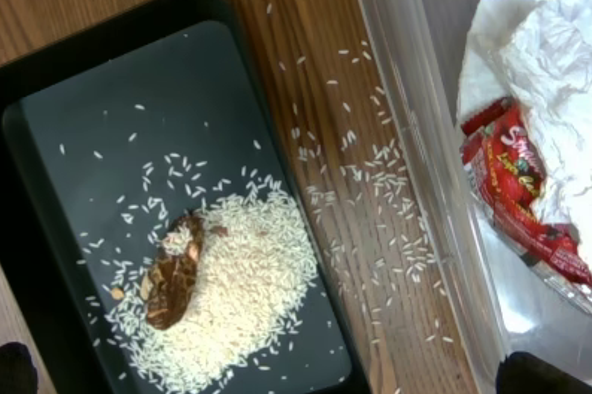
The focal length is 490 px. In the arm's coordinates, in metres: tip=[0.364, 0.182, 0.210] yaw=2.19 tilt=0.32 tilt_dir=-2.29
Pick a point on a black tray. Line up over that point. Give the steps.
Black tray: at (163, 58)
Going straight down, the gripper lands at: (294, 207)
Error right in the image ≈ -0.081 m
Error up in the image ≈ 0.091 m
Image right, in the arm's axes = (cos(yaw), sin(yaw)) = (cos(2.19), sin(2.19)) = (-0.580, 0.814)
Image up, in the arm's axes = (-sin(yaw), cos(yaw)) = (-0.814, -0.580)
Move = error right * image right + error up * image up = -0.081 * (-0.580, 0.814) + 0.091 * (-0.814, -0.580) = (-0.027, -0.119) m
New position = tip + move = (0.364, 0.182) + (-0.027, -0.119) = (0.337, 0.063) m
Distance to move = sqrt((-0.027)^2 + (-0.119)^2) = 0.122 m
Lined up before moving (within 0.02 m)? 0.122 >= 0.02, so no
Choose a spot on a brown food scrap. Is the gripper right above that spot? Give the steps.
Brown food scrap: at (172, 275)
Going straight down, the gripper lands at: (294, 207)
Error right in the image ≈ -0.073 m
Error up in the image ≈ -0.040 m
Image right, in the arm's axes = (cos(yaw), sin(yaw)) = (cos(2.19), sin(2.19)) = (-0.580, 0.814)
Image up, in the arm's axes = (-sin(yaw), cos(yaw)) = (-0.814, -0.580)
Move = error right * image right + error up * image up = -0.073 * (-0.580, 0.814) + (-0.040) * (-0.814, -0.580) = (0.075, -0.036) m
New position = tip + move = (0.364, 0.182) + (0.075, -0.036) = (0.439, 0.146) m
Distance to move = sqrt(0.075^2 + (-0.036)^2) = 0.083 m
Lined up (within 0.02 m)? 0.083 >= 0.02, so no
